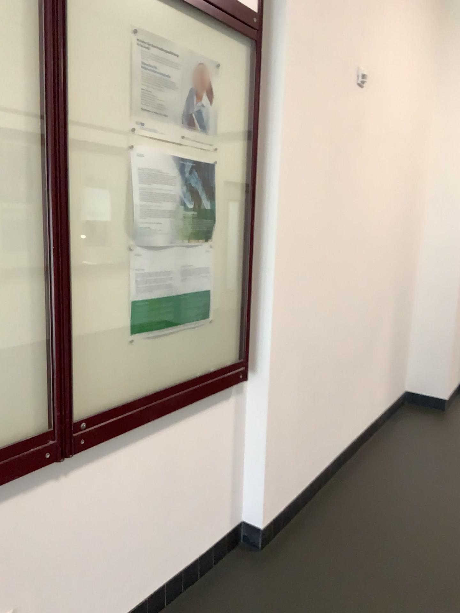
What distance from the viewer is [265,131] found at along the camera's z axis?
204 cm

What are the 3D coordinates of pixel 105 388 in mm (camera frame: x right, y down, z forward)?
(-381, 253, 1564)

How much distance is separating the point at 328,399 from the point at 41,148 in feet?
6.89

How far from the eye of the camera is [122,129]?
4.88 feet

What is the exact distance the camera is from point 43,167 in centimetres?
128

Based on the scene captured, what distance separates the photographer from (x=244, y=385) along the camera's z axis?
224cm

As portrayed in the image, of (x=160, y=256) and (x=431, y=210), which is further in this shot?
(x=431, y=210)

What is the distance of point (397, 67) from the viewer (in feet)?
10.4

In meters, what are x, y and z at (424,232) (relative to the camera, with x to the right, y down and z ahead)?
(1.51, -0.57, 4.03)

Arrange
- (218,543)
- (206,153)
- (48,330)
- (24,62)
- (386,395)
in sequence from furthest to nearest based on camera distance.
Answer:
(386,395) → (218,543) → (206,153) → (48,330) → (24,62)

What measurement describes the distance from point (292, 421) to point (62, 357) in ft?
4.63

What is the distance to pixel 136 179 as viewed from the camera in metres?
1.54

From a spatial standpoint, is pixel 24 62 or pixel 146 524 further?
pixel 146 524

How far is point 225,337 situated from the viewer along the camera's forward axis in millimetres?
2061

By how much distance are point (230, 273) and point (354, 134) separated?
1226 mm

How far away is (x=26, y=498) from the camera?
1.40 m

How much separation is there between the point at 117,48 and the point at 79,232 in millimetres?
527

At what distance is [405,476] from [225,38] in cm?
249

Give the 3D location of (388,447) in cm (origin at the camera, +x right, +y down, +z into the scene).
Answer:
(102, 93, 336)

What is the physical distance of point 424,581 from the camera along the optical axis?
215 centimetres

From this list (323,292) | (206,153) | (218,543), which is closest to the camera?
(206,153)

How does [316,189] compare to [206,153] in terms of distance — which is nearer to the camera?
[206,153]

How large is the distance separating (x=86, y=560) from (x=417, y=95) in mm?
3478
